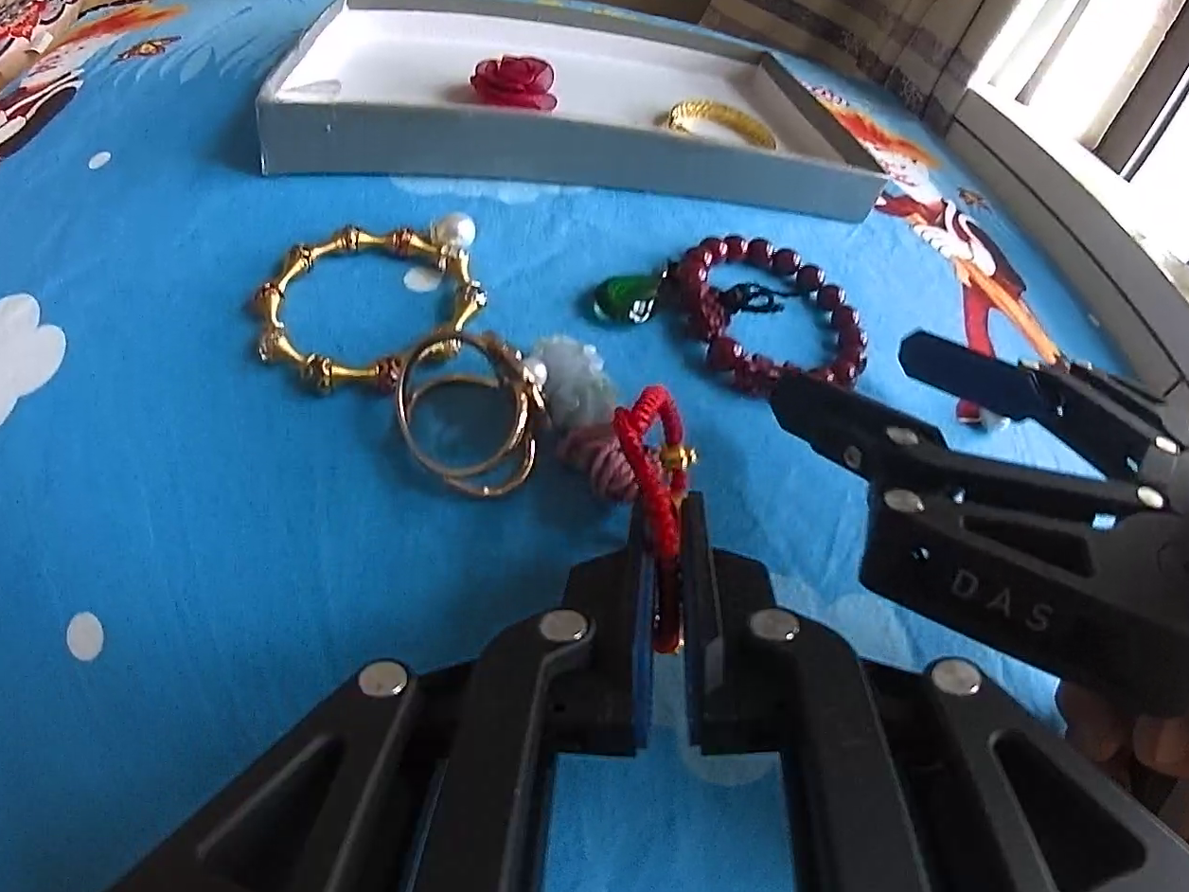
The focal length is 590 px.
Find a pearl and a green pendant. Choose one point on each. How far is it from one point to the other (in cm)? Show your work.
Pearl: at (452, 231), depth ≈ 18.3 cm
Green pendant: at (626, 299), depth ≈ 19.3 cm
Offset in the image plane ≈ 6.3 cm
Depth offset = 19.3 − 18.3 = 1.0 cm
Distance = √(offset in the image plane² + depth offset²) = √(6.3² + 1.0²) = 6.4 cm
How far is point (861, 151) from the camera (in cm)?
29.8
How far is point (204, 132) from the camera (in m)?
0.189
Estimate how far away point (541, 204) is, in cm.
22.2
